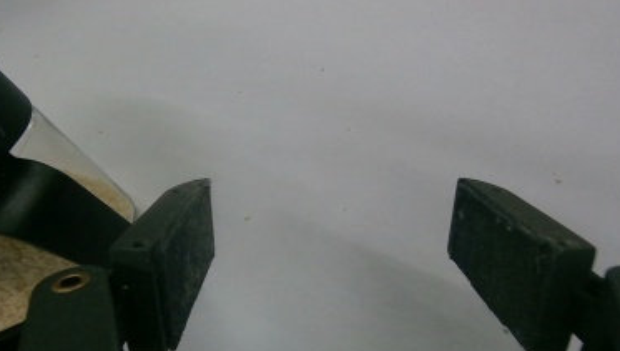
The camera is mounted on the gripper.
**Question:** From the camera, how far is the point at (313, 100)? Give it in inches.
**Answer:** 7.4 in

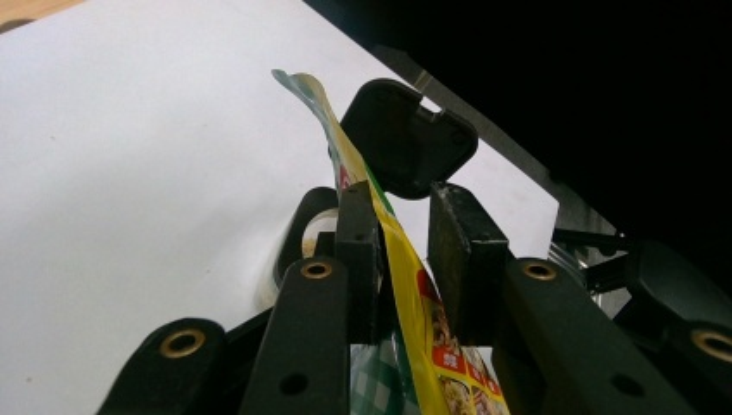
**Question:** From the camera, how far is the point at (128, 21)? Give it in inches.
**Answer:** 12.9 in

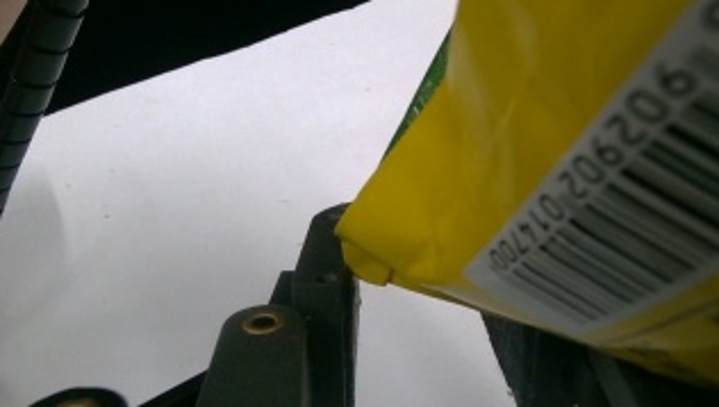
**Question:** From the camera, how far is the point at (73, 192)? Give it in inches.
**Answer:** 11.9 in

